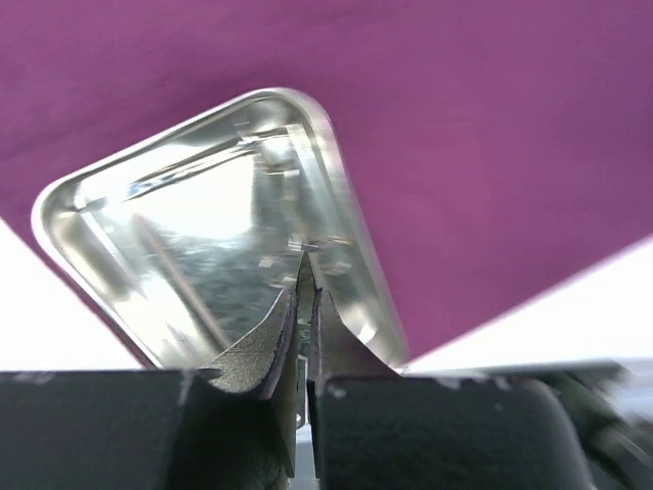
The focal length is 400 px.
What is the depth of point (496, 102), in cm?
28.7
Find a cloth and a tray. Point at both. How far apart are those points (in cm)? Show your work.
Cloth: at (493, 121), depth ≈ 29.3 cm
Tray: at (185, 230), depth ≈ 26.7 cm
Difference across the image ≈ 23.1 cm
Depth difference = 29.3 - 26.7 = 2.6 cm
Distance = √(difference across the image² + depth difference²) = √(23.1² + 2.6²) = 23.2 cm
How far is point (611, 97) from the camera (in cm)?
31.2
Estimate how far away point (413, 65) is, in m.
0.259
